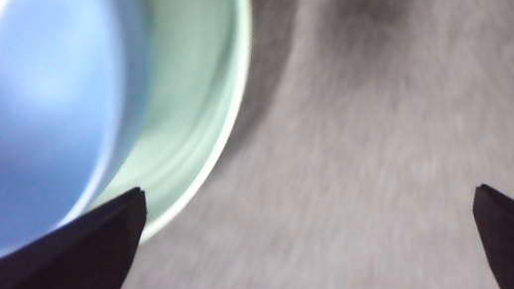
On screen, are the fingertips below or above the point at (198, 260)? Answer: Above.
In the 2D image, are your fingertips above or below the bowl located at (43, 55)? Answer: Below.
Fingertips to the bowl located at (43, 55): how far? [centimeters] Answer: About 15.8 centimeters.
